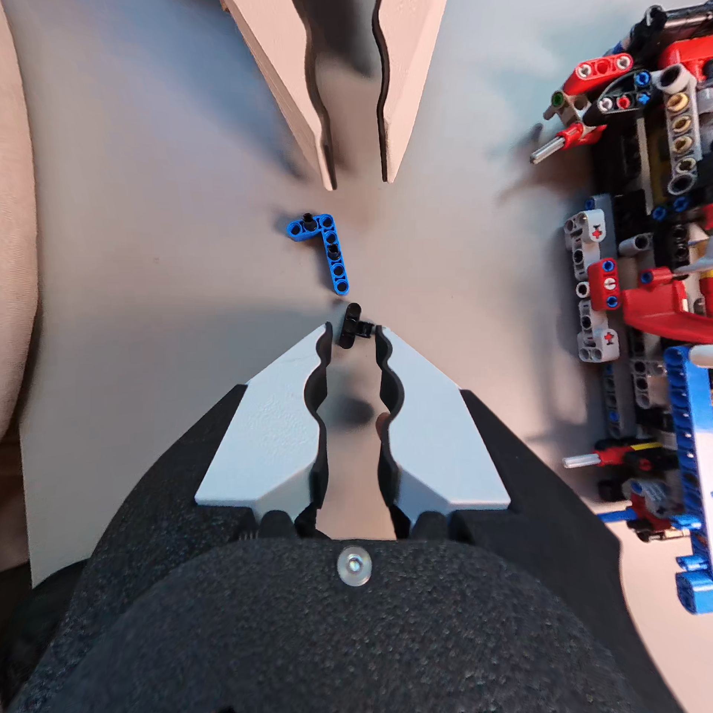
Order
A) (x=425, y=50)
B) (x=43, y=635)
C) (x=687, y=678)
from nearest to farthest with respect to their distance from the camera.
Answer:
(x=425, y=50) < (x=43, y=635) < (x=687, y=678)

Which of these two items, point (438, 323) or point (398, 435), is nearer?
point (398, 435)

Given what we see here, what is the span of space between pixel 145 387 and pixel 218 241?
0.09 meters

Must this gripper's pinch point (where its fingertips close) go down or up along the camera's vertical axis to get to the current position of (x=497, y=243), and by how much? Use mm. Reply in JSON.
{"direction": "up", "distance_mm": 44}

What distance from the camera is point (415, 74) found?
105 millimetres

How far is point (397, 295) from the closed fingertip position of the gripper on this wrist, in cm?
2.7

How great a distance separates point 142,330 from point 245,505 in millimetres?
136

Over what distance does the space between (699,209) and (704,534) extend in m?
0.12

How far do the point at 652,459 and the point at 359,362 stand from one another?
137 millimetres

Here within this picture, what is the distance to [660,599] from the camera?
0.531 feet

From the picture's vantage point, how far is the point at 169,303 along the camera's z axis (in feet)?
0.51

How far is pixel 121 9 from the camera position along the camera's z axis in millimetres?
148

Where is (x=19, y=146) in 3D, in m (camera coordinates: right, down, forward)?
(-0.158, -0.099, 0.140)

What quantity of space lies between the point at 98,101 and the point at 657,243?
27.4 centimetres

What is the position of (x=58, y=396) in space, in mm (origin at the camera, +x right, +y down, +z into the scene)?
(-157, 21, 158)

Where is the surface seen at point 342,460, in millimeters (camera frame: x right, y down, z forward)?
(-8, 55, 159)

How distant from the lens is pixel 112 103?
0.493 ft

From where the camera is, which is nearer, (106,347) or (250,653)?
(250,653)

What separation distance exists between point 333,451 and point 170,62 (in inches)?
8.38

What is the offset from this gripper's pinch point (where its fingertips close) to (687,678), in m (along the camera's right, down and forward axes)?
(0.181, 0.191, 0.011)

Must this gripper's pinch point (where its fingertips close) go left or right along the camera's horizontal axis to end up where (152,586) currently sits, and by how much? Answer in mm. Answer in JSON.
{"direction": "left", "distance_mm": 34}

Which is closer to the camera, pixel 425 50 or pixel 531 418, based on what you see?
pixel 425 50

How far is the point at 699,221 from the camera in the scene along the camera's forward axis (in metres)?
0.12

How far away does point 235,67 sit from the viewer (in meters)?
0.15

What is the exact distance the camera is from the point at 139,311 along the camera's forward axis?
0.16 meters

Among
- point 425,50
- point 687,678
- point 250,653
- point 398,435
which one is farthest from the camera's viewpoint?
point 687,678

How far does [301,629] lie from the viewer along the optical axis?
0.04 metres
